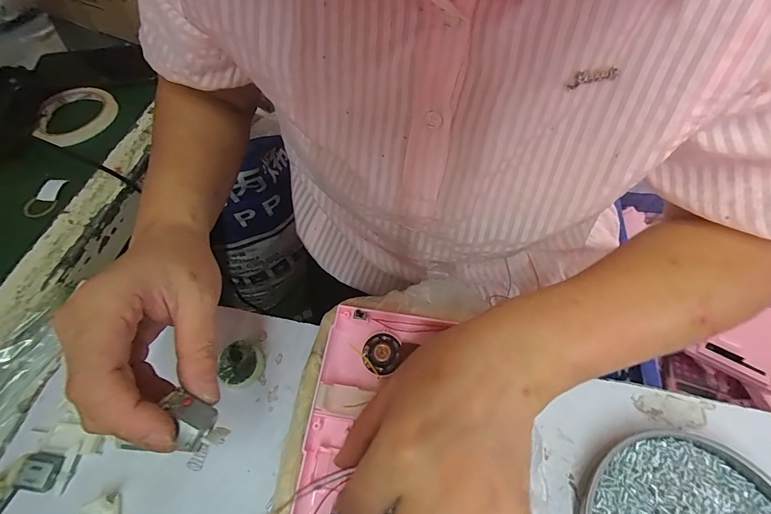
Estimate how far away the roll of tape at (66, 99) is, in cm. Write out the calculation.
Edges: (32, 135), (118, 105)
Real size ≈ 11.5 cm
Apparent size = √((118 − 32)² + (135 − 105)²) = 91 px
Focal length ≈ 380 px
Distance = focal length × real size / apparent size = 380 × 11.5 / 91 = 48.0 cm
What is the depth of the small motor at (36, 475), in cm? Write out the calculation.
Edges: (47, 452), (30, 491)
Real size ≈ 2.9 cm
Apparent size = √((47 − 30)² + (491 − 452)²) = 43 px
Distance = focal length × real size / apparent size = 380 × 2.9 / 43 = 25.6 cm
